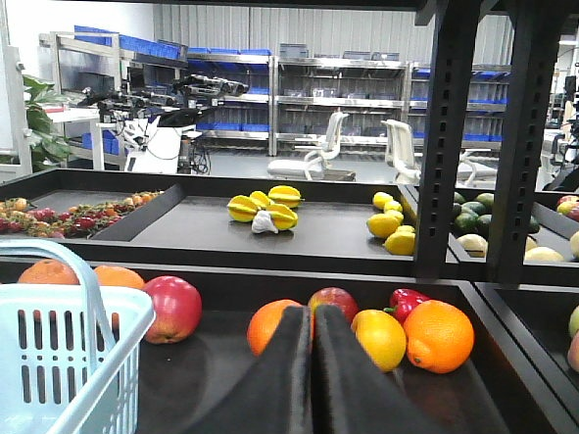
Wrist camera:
Are my finger tips less than 20 in off from the handle?
=> Yes.
